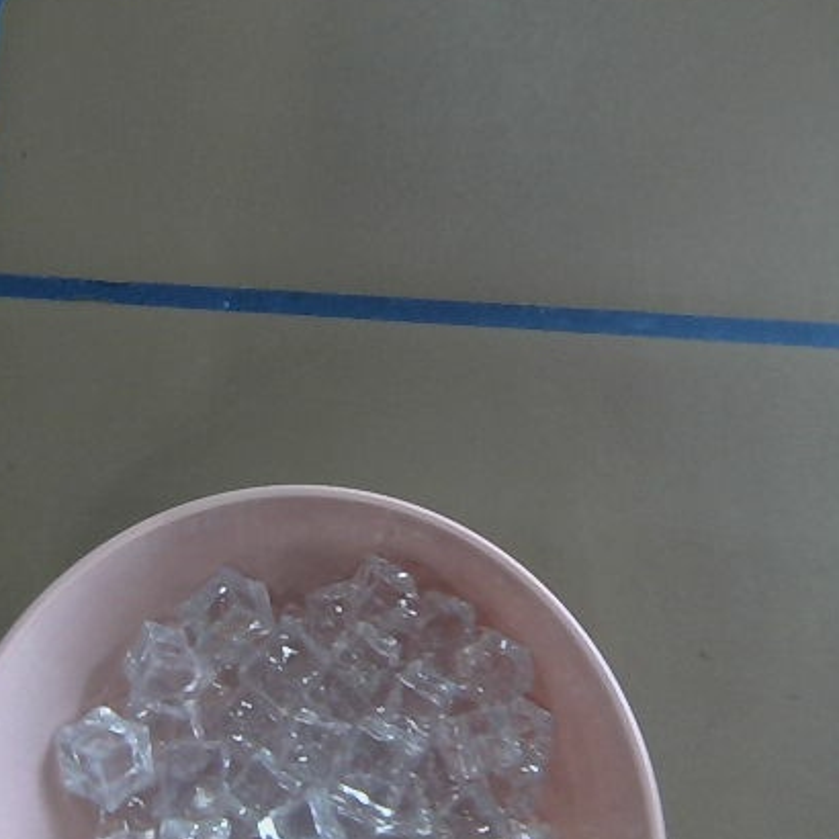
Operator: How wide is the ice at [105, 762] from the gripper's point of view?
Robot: 3.1 cm
